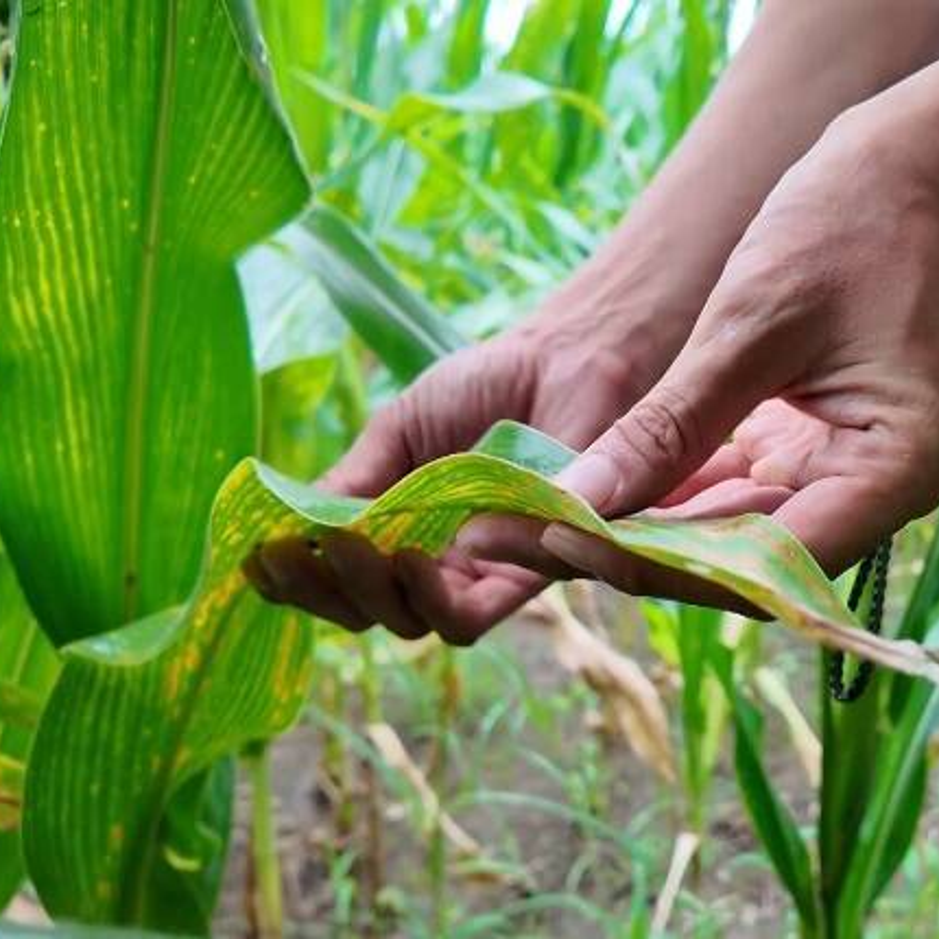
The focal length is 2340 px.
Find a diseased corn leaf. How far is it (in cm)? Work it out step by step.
Pixel: (260, 654)
Edge pixels: (31, 758), (758, 516)
Apparent size = √((758 - 31)² + (758 - 516)²) = 766 px
Physical size ≈ 24.1 cm
Depth = focal length · physical size / apparent size = 2340 · 24.1 / 766 = 73.6 cm
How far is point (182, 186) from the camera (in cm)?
70.7
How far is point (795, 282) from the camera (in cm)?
64.4
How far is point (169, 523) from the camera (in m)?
0.762
